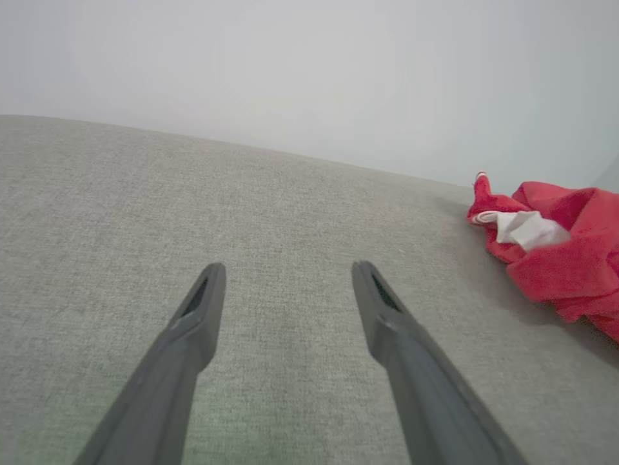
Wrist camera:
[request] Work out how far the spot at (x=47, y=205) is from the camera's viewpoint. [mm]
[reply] Approx. 201 mm
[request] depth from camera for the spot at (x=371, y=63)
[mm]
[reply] Approx. 468 mm
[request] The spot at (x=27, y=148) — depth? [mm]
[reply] Approx. 256 mm
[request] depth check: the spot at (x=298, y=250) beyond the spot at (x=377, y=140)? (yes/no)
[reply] No
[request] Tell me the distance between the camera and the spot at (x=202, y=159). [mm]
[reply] Approx. 304 mm
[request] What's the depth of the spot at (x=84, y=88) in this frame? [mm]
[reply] Approx. 439 mm
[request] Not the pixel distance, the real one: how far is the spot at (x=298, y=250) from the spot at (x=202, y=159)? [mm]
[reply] Approx. 154 mm
